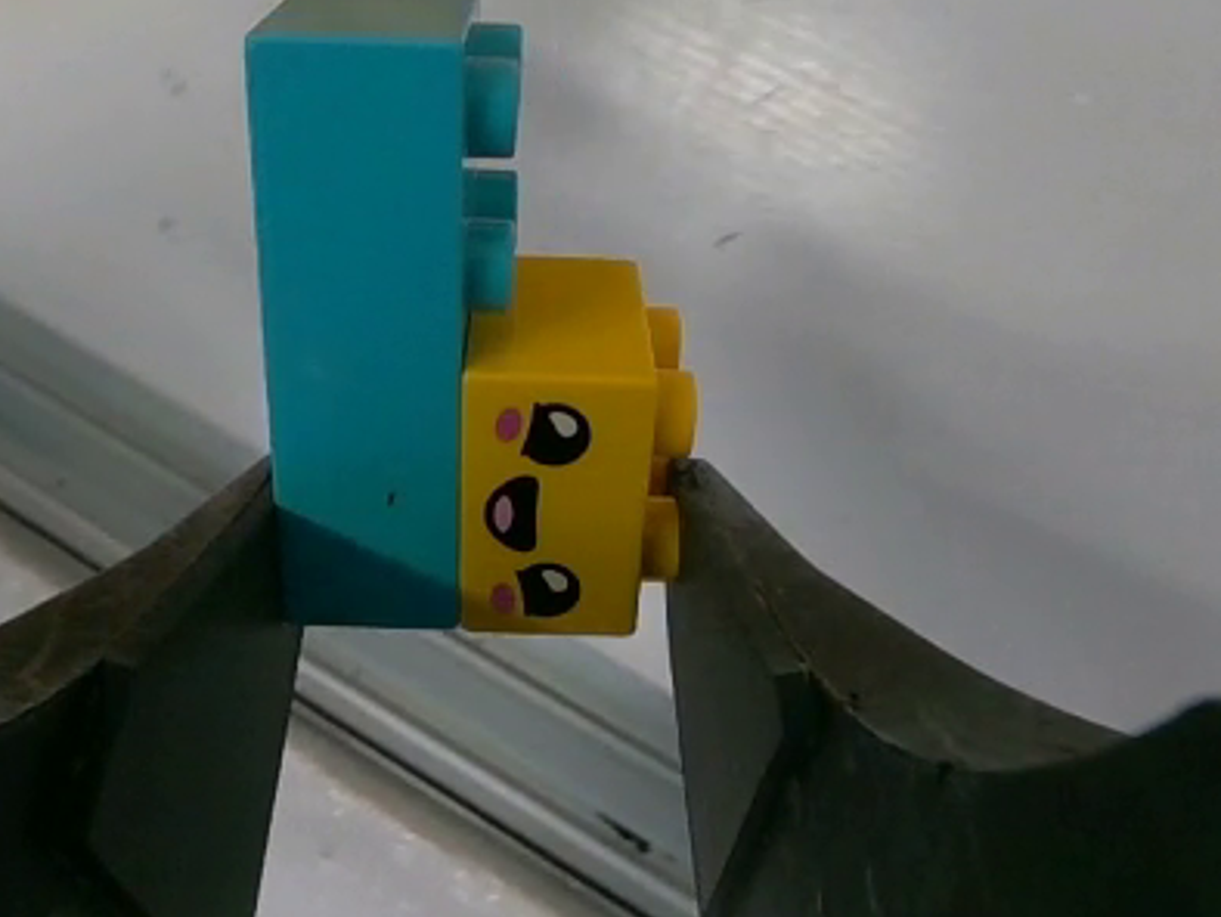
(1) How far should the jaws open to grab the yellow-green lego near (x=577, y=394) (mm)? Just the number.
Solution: 25
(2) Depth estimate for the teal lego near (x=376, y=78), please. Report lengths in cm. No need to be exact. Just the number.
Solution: 11
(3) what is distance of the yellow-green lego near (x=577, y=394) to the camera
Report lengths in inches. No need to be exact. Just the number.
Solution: 5
